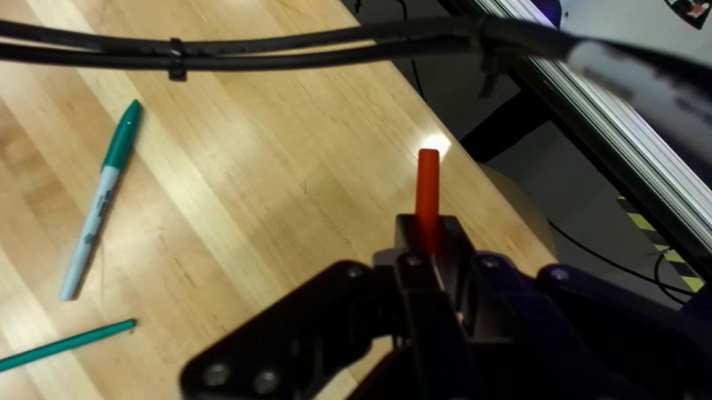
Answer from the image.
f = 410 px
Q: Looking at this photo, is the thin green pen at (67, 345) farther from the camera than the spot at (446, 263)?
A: yep
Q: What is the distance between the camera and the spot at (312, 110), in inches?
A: 12.8 inches
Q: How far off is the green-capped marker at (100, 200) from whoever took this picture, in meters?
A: 0.284 meters
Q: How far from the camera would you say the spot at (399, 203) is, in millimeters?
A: 318 millimeters
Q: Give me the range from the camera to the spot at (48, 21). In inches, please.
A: 12.4 inches
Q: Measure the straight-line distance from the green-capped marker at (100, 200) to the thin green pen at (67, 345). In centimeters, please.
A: 9.7 centimeters
